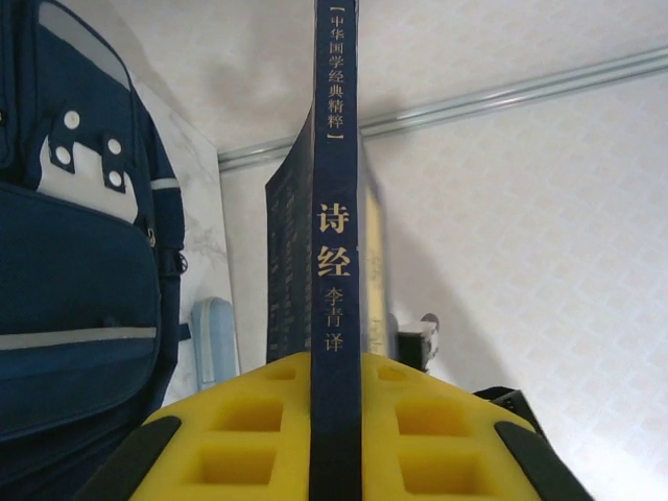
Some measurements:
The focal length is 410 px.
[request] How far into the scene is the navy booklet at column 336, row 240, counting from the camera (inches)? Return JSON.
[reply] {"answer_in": 3.0}
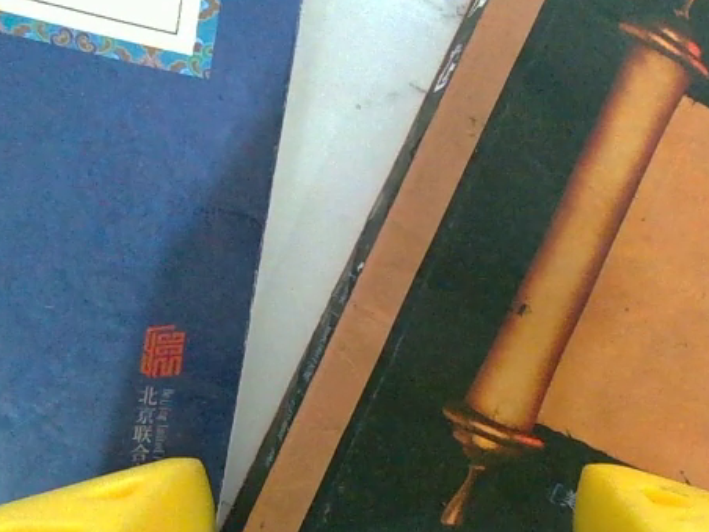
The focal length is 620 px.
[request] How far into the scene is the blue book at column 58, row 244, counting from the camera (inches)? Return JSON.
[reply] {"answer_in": 3.5}
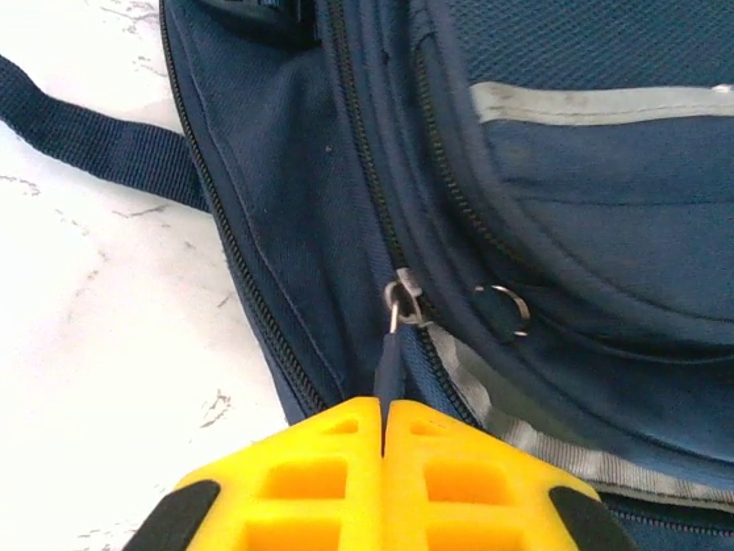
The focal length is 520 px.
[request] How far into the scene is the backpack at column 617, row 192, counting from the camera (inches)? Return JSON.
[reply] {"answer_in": 4.4}
